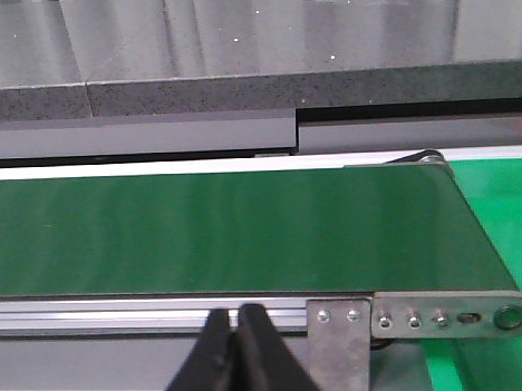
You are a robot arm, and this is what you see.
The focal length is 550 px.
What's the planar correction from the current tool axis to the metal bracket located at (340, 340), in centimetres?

5.5 centimetres right and 10.5 centimetres down

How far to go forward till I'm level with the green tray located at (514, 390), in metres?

0.154 metres

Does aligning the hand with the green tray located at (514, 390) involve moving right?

Yes

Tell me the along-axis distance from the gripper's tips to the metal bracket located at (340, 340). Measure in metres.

0.154 metres

